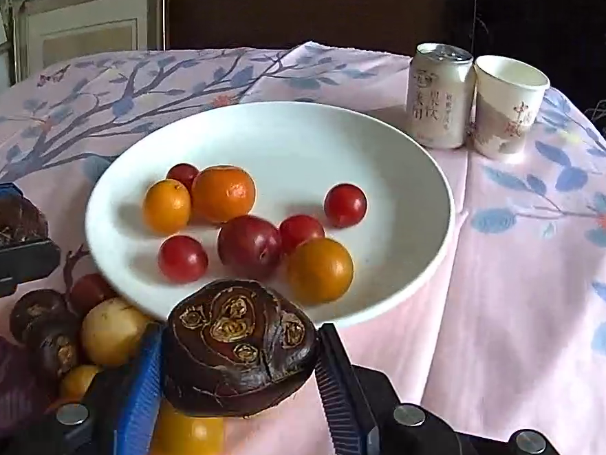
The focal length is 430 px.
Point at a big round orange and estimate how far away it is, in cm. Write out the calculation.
Position in the image: (222, 188)
Edges: (192, 194), (255, 194)
Apparent span = 255 - 192 = 63 px
Real span ≈ 4.2 cm
Depth = focal length × real span / apparent span = 430 × 4.2 / 63 = 28.7 cm
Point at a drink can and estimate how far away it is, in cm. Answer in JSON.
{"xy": [439, 86], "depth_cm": 32.7}
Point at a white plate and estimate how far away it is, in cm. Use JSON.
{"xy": [298, 151], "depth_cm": 36.5}
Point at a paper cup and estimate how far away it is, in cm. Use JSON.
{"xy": [512, 89], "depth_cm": 28.8}
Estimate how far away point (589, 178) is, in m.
0.293
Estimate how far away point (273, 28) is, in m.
1.102
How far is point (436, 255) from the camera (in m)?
0.224
